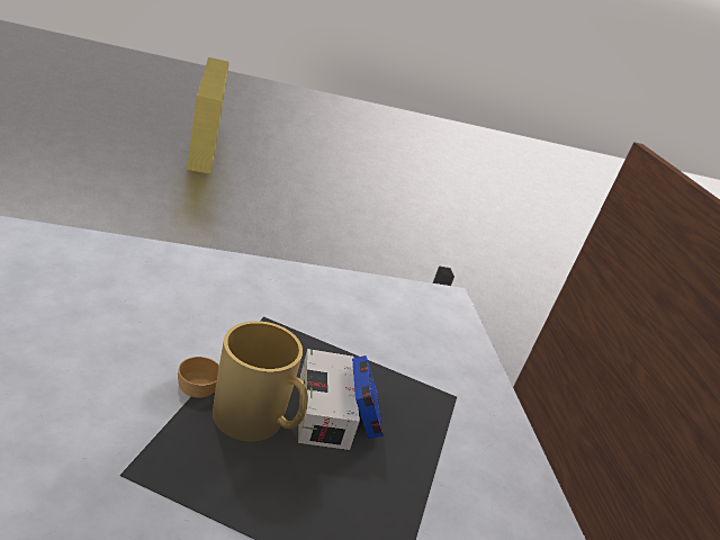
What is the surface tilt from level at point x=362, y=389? roughly 28°
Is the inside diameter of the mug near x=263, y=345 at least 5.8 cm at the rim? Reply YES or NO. YES
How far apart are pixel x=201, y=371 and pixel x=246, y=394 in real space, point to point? roughly 14.8 cm
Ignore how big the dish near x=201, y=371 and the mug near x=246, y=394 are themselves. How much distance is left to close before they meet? roughly 0.8 cm
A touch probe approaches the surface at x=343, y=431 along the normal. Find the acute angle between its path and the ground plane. roughly 0°
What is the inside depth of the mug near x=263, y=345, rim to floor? roughly 11.4 cm
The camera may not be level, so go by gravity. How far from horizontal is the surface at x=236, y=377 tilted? roughly 90°
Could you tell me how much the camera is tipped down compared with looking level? roughly 29°
